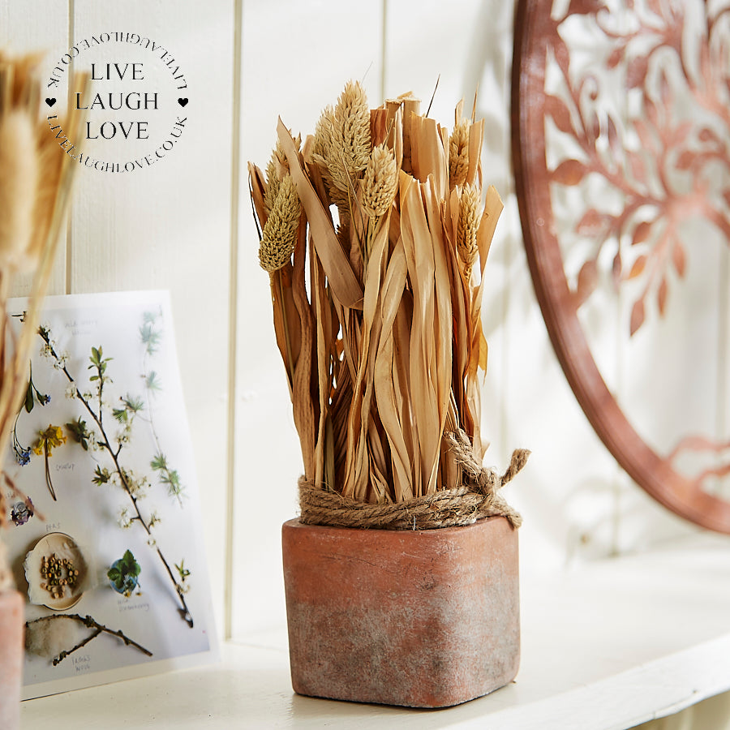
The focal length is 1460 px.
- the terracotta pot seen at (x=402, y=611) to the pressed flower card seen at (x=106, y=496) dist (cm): 15
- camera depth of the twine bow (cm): 62
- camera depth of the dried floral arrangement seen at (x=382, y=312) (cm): 62
